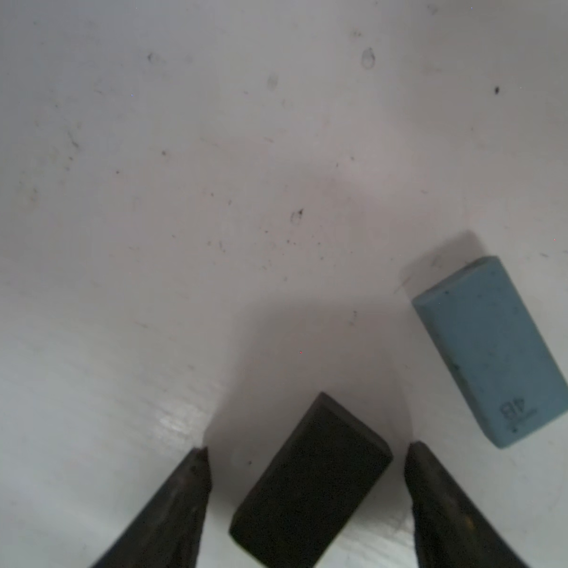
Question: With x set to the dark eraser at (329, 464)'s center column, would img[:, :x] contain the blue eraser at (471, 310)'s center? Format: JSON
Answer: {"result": "no"}

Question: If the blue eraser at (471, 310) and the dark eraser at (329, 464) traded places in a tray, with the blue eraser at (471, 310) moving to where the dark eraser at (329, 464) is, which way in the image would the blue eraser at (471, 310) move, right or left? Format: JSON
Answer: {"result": "left"}

